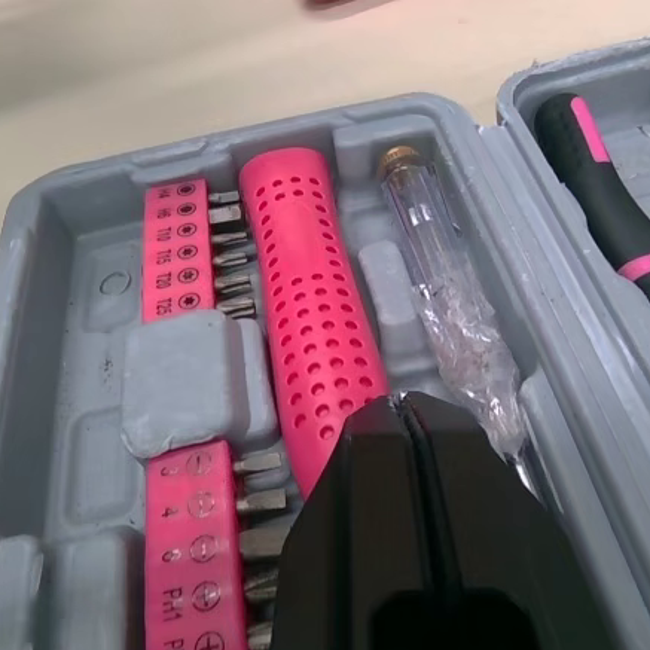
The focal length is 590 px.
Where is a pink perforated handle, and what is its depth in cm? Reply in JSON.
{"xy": [327, 363], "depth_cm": 11.3}
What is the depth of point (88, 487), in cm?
12.1
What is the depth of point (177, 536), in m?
0.10
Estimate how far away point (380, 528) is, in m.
0.07
